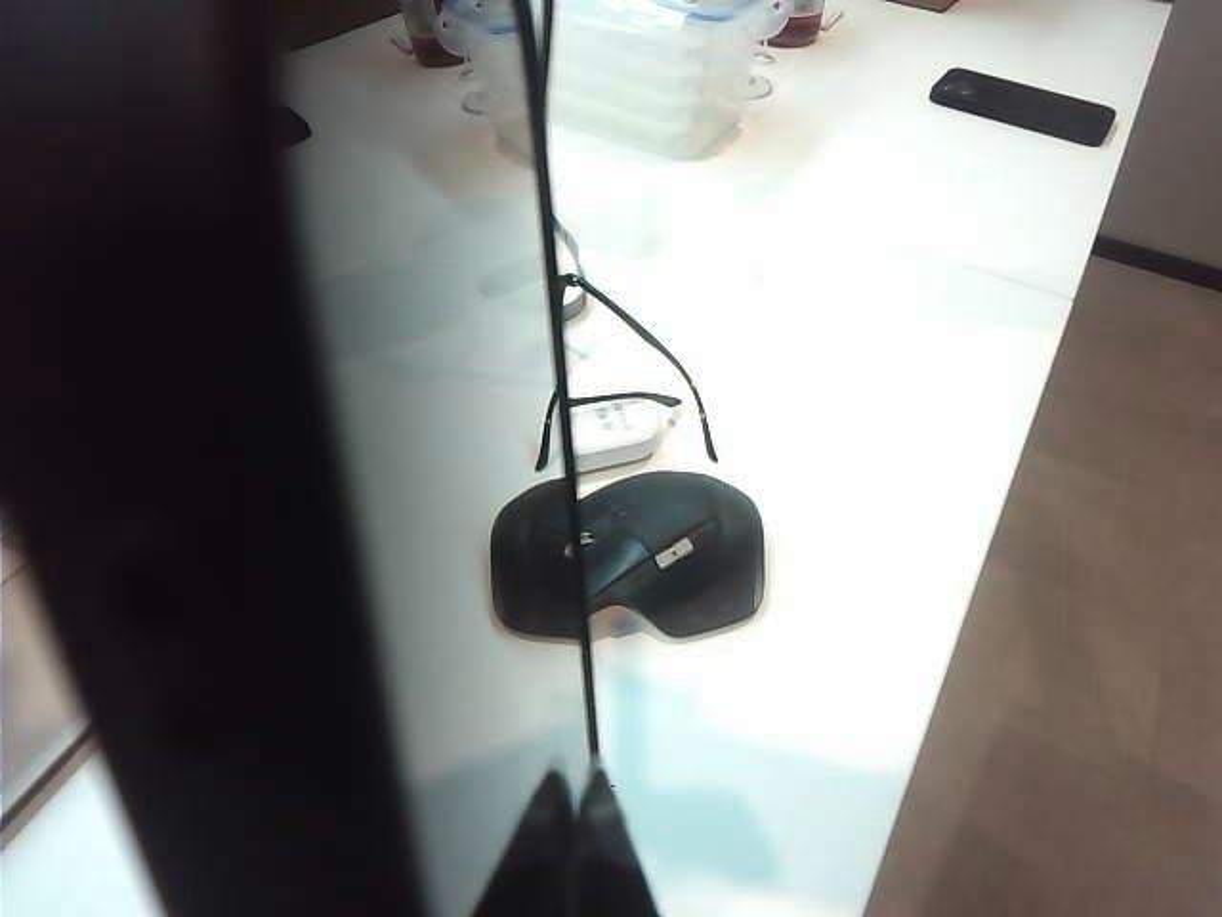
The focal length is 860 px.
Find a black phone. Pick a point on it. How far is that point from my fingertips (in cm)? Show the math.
Where the fingertips would meet: at (542, 808), depth ≈ 9.5 cm
Black phone: at (965, 90), depth ≈ 85.8 cm
Ahead = object depth − fingertip depth = 85.8 − 9.5 = 76.3 cm
Right of the fingertips ≈ 34.2 cm
Down from the fingertips ≈ -40.3 cm
Straight-line distance = √(ahead² + right² + down²) = √(76.3² + 34.2² + (-40.3)²) = 92.8 cm
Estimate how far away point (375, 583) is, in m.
0.389
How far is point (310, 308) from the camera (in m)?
0.540
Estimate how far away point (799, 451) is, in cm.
48.0
